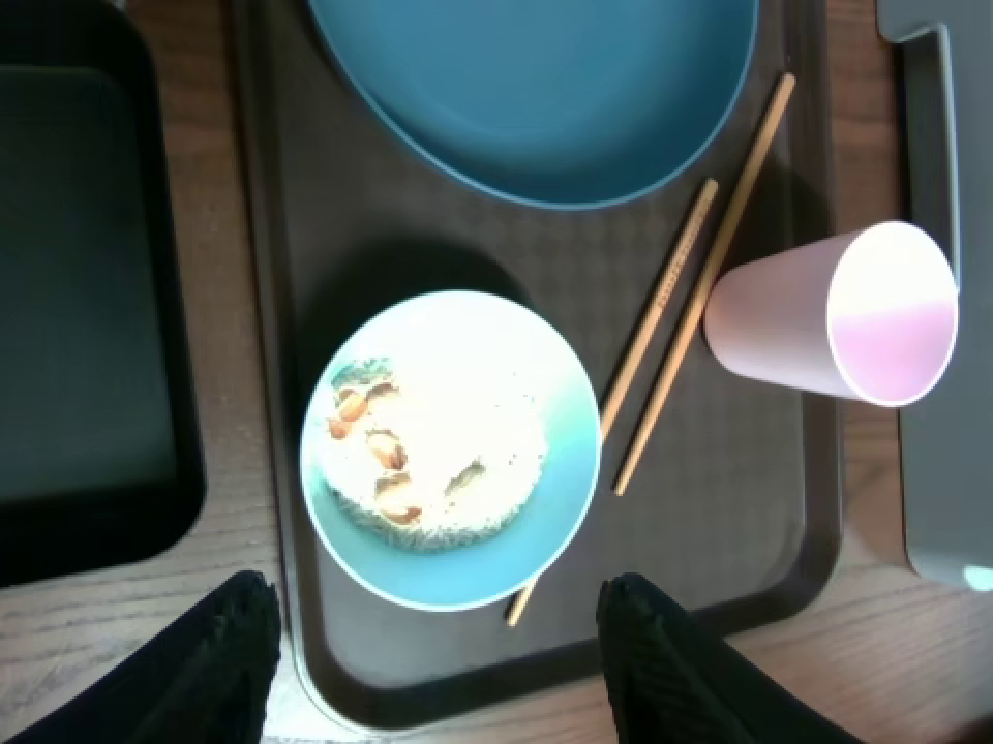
Question: so is the black tray at (377,234) left of the tool tip or what
Yes or no?
Answer: yes

Question: How far in front of the end effector tip, along its axis, is the black tray at (377,234) (cm)? A rough figure will do.
Answer: about 21 cm

Question: my fingertips and the small light-blue bowl at (452,327), less than 10 cm apart? Yes or no?
Answer: no

Question: Fingertips to the rice at (433,451), what's the distance (cm)? A rough figure will do.
Answer: about 19 cm

